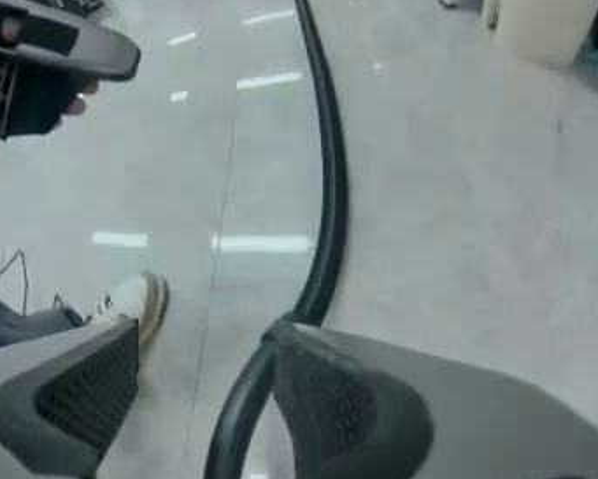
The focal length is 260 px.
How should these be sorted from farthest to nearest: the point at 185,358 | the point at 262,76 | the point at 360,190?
1. the point at 262,76
2. the point at 360,190
3. the point at 185,358

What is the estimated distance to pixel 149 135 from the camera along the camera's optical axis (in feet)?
1.698

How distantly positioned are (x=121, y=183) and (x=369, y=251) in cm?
50.0

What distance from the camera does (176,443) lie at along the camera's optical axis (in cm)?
31.0

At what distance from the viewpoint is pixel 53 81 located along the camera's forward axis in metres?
0.115

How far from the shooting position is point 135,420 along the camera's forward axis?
320 millimetres

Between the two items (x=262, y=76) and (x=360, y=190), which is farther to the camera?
(x=262, y=76)

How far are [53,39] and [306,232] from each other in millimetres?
372

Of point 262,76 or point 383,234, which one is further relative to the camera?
point 262,76

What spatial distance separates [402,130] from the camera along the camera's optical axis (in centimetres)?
45.2

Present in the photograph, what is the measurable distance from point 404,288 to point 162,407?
0.373 m

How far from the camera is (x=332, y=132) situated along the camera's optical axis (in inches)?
17.09

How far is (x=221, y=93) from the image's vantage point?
536 millimetres

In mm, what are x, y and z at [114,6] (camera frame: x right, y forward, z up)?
(-1106, 1047, 1557)

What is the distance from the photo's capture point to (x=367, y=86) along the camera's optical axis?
1.622ft

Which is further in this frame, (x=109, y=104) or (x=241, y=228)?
(x=109, y=104)

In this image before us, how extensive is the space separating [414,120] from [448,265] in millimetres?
254

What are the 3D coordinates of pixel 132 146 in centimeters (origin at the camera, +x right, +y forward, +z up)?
(-38.5, 51.3, 21.7)

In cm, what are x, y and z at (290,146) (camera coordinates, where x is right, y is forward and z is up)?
(-1.0, 46.3, 16.4)

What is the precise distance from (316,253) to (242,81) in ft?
1.456

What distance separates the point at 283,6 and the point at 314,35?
0.913 feet

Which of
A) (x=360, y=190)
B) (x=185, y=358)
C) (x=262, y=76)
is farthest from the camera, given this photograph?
(x=262, y=76)

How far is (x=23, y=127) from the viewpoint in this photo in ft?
0.380
